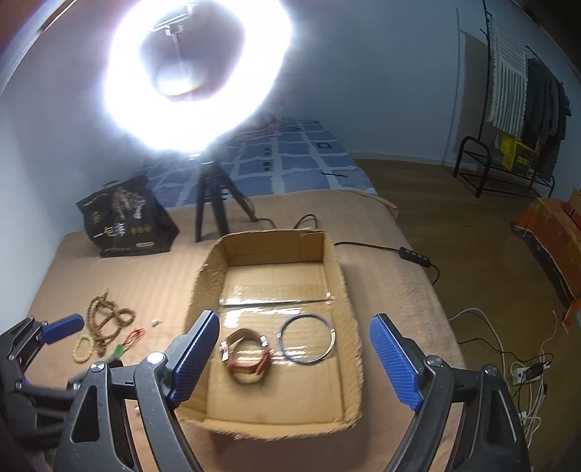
Q: Which of point (352,145) and point (389,391) is at the greater distance from the camera? Answer in a sentence.
A: It's point (352,145).
Q: Which of point (422,236) and point (349,405) is at the greater distance from the camera? Answer in a sentence.
A: It's point (422,236).
Q: Which of point (256,180) and point (196,283) is at the greater distance from the camera? Answer in a sentence.
A: It's point (256,180).
